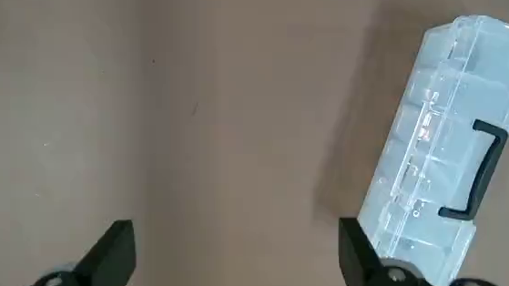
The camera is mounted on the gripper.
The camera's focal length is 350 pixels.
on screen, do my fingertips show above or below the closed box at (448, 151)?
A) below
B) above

A) below

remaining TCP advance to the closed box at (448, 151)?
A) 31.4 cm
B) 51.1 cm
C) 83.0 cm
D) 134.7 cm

A) 31.4 cm

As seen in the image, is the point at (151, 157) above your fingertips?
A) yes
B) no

A) yes

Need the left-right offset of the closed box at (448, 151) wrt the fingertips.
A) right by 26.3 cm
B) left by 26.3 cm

A) right by 26.3 cm

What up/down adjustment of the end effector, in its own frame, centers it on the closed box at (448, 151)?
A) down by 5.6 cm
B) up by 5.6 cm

A) down by 5.6 cm

